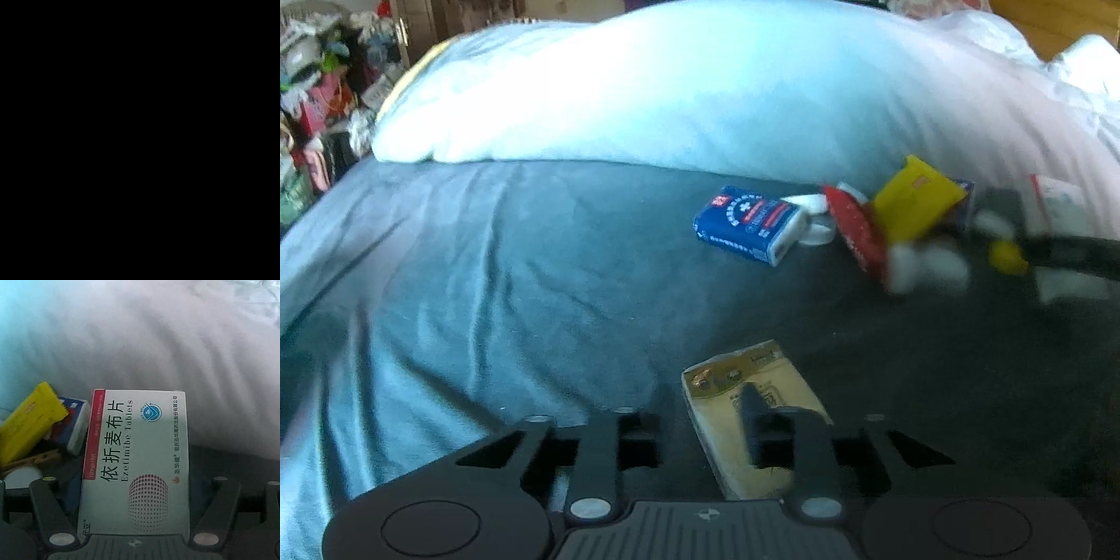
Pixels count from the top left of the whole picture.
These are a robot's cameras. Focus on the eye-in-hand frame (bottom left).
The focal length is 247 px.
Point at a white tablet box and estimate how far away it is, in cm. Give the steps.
Position in the image: (136, 466)
Endpoints: (84, 460), (188, 466)
Size in pixels = √((188 − 84)² + (466 − 460)²) = 104 px
Physical size ≈ 4.7 cm
Depth = focal length × physical size ÷ size in pixels = 247 × 4.7 ÷ 104 = 11.2 cm
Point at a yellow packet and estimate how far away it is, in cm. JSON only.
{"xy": [31, 423], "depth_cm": 21.7}
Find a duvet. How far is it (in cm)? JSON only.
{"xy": [166, 338], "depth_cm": 20.7}
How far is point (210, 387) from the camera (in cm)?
20.2
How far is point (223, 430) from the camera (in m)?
0.203
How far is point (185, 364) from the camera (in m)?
0.205
